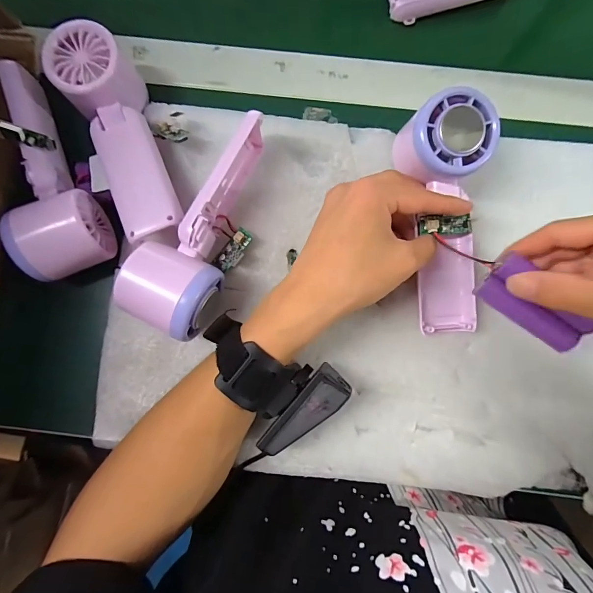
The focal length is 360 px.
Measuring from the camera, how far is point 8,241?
24.0 cm

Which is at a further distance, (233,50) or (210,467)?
(233,50)

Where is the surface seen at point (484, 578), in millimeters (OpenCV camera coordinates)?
(96, 143, 181)

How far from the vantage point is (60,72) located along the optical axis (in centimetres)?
25.4

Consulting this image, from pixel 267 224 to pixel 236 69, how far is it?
145 mm

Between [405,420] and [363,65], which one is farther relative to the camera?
[363,65]

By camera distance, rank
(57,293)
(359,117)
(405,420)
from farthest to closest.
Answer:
(57,293)
(359,117)
(405,420)

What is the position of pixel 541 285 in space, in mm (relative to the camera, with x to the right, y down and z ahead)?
(141, -6, 205)

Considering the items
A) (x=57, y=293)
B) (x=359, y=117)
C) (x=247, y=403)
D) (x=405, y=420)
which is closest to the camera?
(x=247, y=403)

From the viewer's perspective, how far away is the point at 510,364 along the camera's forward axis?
0.28 metres

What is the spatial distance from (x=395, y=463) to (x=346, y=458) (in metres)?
0.04

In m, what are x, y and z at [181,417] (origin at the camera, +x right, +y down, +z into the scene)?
(-0.072, 0.076, 0.224)

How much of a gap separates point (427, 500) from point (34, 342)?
1.174ft

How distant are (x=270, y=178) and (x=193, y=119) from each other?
3.20 inches

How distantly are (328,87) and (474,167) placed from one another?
0.493ft

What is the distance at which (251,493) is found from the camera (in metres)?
0.27

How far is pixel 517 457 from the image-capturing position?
10.53 inches

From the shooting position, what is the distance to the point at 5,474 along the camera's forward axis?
597 millimetres

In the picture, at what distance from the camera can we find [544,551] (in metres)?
0.20

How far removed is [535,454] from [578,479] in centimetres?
4.0

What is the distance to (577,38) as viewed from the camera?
0.69 meters

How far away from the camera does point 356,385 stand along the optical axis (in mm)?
275
